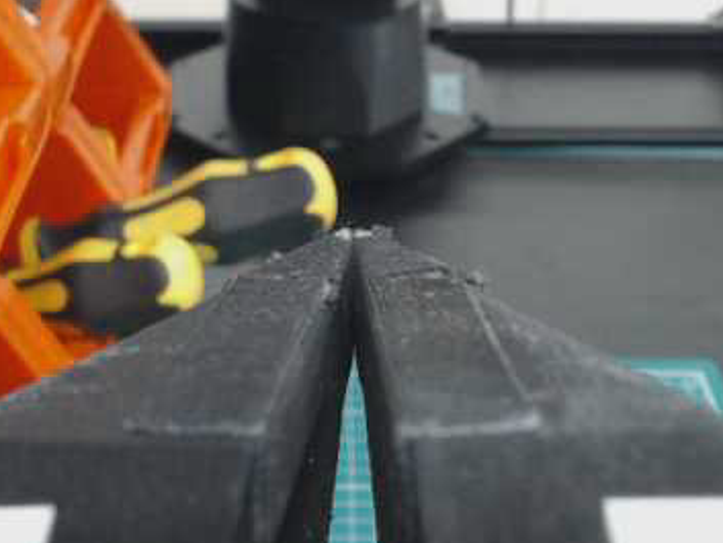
Seen from the camera, the spot at pixel (498, 207) lies at a depth of 76.3 centimeters.
The spot at pixel (252, 78) appears at a camera distance of 77.6 centimeters.
The real-world distance between the spot at pixel (455, 64) and the spot at pixel (613, 257) is approximately 21.0 centimeters.
The distance from the camera to the spot at pixel (613, 257) exceeds that to the spot at pixel (148, 121) by 20.8 centimeters.
Measured from the camera, the spot at pixel (386, 166) is 75.6 centimeters away.
The spot at pixel (513, 218) appears at a camera distance of 75.2 centimeters.
The spot at pixel (455, 64) has a depth from the camera of 86.6 centimeters.
